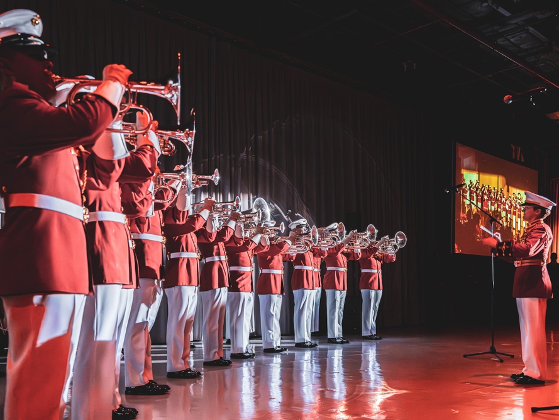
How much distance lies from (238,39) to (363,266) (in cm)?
456

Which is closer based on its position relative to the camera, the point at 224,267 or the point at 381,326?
the point at 224,267

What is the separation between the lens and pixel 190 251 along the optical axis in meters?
5.35

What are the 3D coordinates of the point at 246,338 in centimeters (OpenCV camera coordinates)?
(-41, 157, 690)

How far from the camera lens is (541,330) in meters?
5.33

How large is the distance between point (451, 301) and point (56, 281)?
1369cm

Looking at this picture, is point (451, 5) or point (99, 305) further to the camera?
point (451, 5)

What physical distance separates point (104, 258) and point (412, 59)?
10.1 m

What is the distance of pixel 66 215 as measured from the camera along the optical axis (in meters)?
2.26

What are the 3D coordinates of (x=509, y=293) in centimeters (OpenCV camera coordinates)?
(654, 238, 1593)

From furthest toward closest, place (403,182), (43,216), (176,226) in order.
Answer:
(403,182)
(176,226)
(43,216)

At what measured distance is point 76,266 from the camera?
2.25m

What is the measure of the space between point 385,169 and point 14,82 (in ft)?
38.1

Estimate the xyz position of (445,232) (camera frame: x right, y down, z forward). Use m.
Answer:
(4.27, 0.57, 14.45)

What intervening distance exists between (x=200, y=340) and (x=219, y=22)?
5.28m

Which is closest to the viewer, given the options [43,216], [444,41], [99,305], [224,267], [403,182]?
[43,216]

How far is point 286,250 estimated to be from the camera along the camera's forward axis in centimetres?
773

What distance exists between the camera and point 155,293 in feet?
15.1

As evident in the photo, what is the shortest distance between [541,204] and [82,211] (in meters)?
4.77

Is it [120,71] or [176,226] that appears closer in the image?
[120,71]

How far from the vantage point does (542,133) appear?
1638 centimetres

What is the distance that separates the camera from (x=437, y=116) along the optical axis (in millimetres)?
14646

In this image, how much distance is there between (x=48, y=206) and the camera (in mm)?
2202
